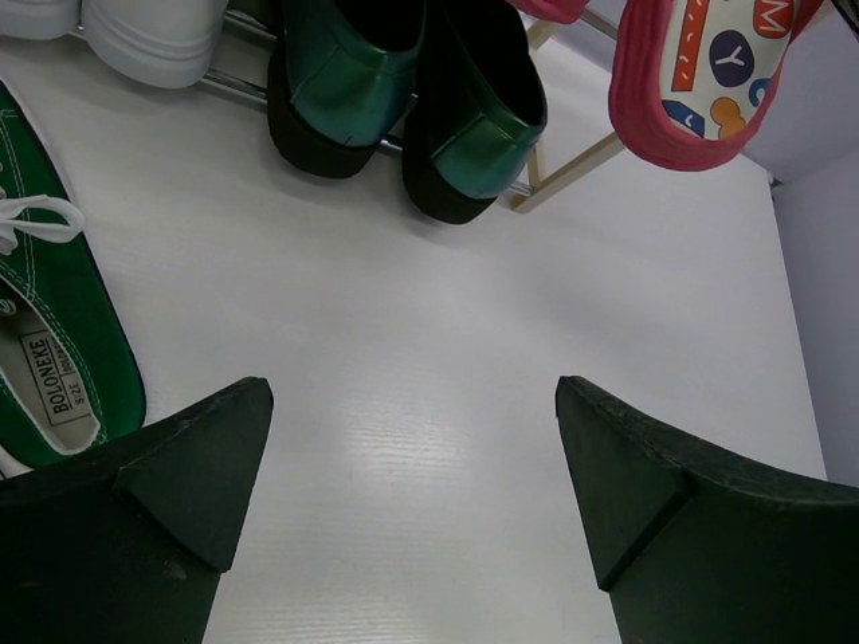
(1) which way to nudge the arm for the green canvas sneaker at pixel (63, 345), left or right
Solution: left
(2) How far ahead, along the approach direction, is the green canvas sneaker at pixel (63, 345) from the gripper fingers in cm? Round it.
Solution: 7
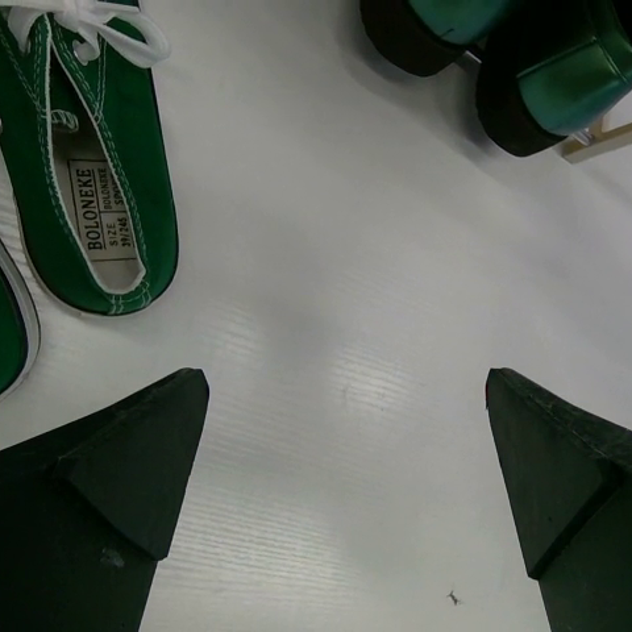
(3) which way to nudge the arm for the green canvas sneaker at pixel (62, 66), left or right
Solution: left
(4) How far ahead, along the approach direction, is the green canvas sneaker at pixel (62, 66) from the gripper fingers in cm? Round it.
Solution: 13
